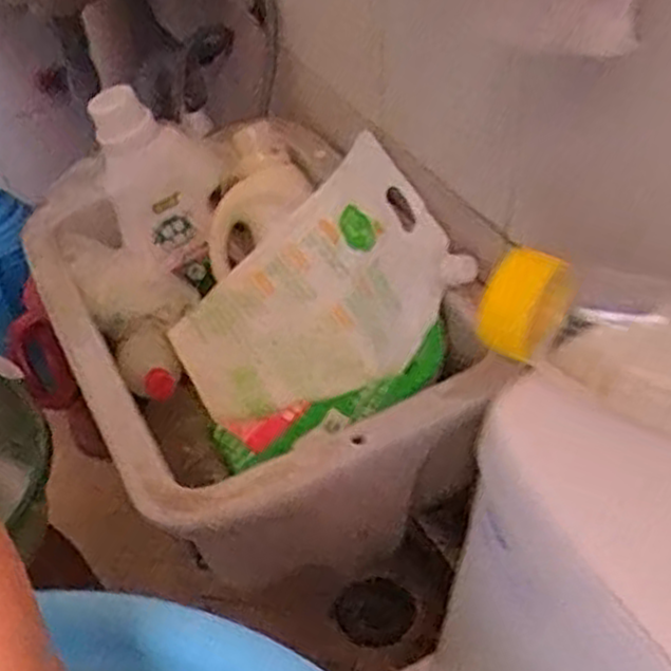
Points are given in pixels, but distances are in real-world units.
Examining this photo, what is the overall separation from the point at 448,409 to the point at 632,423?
24.8 centimetres

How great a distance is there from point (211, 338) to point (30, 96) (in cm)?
58.2

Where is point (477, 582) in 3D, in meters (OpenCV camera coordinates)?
(0.080, 0.140, 0.471)

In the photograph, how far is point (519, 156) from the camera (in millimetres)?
682

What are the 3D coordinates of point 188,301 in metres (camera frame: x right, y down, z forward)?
(-0.153, -0.035, 0.864)

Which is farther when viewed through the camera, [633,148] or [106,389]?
[106,389]

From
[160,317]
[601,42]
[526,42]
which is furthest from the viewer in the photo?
[160,317]

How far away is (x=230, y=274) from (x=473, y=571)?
0.492m

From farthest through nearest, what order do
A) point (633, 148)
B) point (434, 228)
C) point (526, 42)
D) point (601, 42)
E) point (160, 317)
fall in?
point (160, 317) > point (434, 228) > point (633, 148) > point (526, 42) > point (601, 42)

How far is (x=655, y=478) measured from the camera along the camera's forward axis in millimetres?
368

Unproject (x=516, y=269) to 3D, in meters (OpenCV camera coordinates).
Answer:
(0.088, -0.032, 0.421)

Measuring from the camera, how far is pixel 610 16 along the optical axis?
427 mm

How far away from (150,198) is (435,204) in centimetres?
31.0

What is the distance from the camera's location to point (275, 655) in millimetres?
378

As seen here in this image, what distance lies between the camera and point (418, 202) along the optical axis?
2.537 feet

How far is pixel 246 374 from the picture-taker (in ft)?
2.605

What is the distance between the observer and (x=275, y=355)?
32.26 inches

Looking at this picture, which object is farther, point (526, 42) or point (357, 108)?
point (357, 108)

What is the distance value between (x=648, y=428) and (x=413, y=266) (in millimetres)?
407

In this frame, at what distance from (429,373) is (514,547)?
0.314m

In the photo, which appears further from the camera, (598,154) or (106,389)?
(106,389)

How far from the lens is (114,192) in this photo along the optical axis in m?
0.882

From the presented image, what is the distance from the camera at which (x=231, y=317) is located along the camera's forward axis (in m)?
0.848
